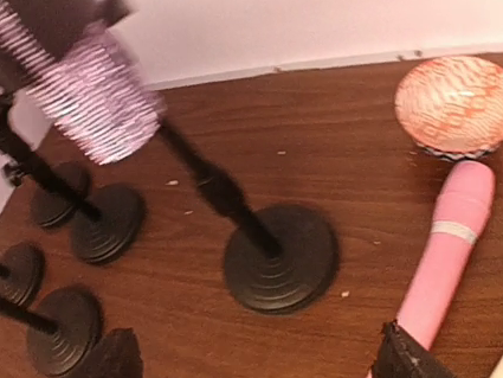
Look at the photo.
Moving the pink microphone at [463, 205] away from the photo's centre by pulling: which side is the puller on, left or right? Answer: right
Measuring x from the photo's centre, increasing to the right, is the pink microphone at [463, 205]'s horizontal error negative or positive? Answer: positive
